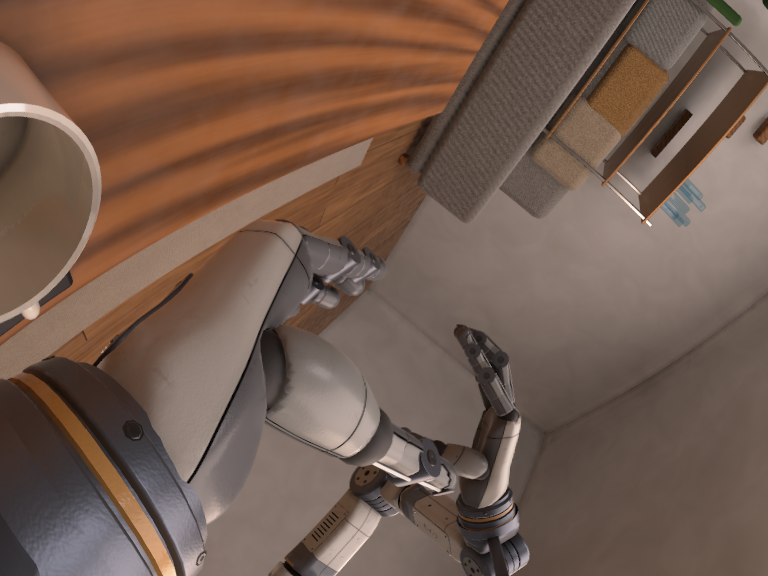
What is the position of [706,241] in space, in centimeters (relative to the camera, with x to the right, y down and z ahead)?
(259.5, -37.4, 241.9)

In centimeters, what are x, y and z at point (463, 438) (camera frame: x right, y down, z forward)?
(86.8, 164.2, 403.6)

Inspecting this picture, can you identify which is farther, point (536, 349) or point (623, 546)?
point (536, 349)

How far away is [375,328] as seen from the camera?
4.470 metres

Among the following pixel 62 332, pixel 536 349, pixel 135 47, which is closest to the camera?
pixel 135 47

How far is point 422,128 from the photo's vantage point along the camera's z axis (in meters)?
2.138

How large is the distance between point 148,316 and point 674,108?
3236 millimetres

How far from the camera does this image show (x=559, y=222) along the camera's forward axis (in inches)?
122.46

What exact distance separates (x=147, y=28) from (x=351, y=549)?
0.649 m

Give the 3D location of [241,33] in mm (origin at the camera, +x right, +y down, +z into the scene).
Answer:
(-98, -176, 221)

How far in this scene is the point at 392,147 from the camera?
1.972 meters

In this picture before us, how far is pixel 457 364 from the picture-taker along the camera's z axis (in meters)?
4.627

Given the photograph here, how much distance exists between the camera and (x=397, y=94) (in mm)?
504

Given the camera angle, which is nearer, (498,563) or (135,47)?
(135,47)

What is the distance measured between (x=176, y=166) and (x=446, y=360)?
14.852 feet

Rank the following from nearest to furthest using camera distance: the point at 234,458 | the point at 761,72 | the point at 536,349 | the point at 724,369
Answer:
the point at 234,458 → the point at 761,72 → the point at 724,369 → the point at 536,349

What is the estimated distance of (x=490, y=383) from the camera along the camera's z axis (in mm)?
333

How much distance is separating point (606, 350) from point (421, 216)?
2296 mm

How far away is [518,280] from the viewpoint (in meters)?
3.628

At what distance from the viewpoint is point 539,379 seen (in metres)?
4.095

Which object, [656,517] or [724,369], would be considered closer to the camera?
[656,517]

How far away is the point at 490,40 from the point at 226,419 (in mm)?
1977

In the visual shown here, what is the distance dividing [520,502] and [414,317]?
2.496 metres
